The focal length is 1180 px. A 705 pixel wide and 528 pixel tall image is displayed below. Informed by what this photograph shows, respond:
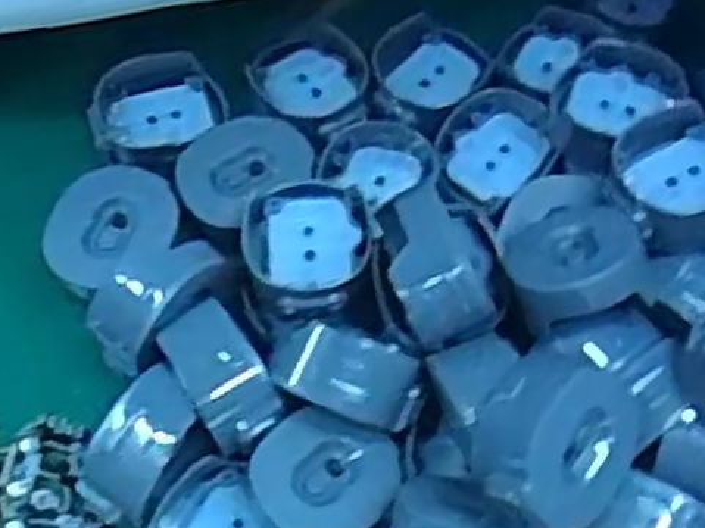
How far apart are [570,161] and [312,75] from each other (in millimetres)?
62

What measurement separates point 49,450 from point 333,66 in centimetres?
10.5

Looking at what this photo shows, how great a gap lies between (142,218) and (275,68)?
0.167 feet

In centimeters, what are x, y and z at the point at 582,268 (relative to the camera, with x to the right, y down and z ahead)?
(4.2, 0.1, 21.1)

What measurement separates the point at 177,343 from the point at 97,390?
29 millimetres

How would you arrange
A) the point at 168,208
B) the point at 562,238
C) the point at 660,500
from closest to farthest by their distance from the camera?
1. the point at 660,500
2. the point at 562,238
3. the point at 168,208

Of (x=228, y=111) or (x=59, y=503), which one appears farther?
(x=228, y=111)

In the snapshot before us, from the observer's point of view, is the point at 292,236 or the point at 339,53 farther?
the point at 339,53

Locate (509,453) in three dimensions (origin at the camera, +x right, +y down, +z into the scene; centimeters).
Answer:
(2.5, 3.1, 19.0)

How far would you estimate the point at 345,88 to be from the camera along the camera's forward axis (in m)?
0.267

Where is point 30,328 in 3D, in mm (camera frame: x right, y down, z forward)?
(-66, 13, 249)

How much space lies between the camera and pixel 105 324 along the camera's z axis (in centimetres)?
23.1

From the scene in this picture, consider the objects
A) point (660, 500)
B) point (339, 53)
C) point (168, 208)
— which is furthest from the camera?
point (339, 53)

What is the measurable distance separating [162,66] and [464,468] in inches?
4.44

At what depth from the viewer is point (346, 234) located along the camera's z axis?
23.3 centimetres

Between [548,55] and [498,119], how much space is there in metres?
0.024

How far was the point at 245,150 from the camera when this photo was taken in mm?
252

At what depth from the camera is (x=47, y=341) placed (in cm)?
24.7

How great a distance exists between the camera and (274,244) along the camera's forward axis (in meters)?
0.233

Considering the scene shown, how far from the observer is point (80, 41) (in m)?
0.285

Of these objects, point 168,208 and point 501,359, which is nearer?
point 501,359

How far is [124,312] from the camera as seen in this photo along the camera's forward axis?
0.227 meters

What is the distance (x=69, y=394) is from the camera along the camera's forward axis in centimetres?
23.9
